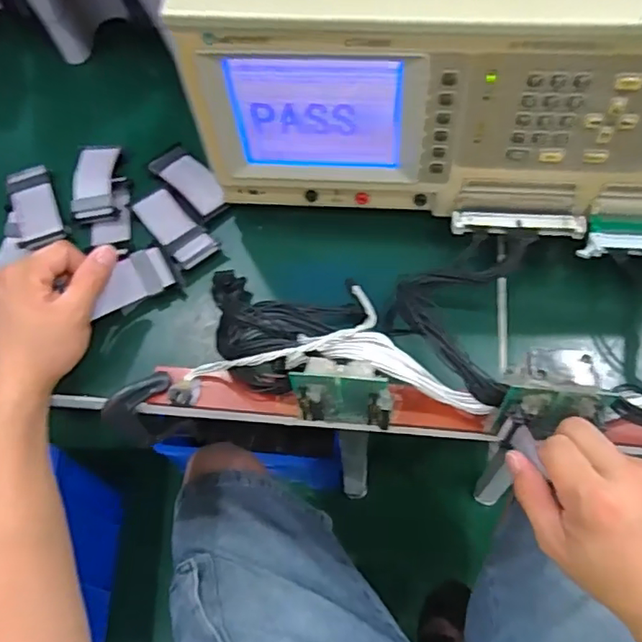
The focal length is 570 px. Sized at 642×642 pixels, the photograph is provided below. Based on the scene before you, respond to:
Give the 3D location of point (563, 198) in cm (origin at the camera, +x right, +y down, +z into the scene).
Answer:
(19.8, -9.8, 47.0)

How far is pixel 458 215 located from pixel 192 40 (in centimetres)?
22.6

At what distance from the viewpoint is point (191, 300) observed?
502 mm

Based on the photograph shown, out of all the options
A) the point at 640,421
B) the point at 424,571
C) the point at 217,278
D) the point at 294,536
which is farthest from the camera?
the point at 424,571

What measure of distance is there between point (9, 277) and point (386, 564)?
2.819 feet

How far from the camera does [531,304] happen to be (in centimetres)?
50.9

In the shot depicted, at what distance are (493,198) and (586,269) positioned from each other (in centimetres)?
9.9

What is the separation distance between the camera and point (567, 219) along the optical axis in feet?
1.500

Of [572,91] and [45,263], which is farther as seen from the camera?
[45,263]

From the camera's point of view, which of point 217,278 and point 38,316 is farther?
point 217,278

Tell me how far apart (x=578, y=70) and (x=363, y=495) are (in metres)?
0.902

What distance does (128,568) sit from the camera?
114.3 centimetres

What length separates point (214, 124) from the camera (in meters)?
0.450

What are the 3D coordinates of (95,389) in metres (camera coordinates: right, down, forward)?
(-0.187, 0.059, 0.474)

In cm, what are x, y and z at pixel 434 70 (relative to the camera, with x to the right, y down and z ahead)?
(7.4, -16.1, 39.0)

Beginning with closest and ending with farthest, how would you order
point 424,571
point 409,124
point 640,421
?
1. point 640,421
2. point 409,124
3. point 424,571

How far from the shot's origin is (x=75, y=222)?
535 millimetres

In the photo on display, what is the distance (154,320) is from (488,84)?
0.309 metres

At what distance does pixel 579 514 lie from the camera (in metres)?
0.301

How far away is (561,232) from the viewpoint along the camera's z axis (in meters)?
0.455

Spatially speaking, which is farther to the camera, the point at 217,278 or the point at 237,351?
the point at 217,278

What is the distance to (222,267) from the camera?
0.511 m

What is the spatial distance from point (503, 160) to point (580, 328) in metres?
0.157
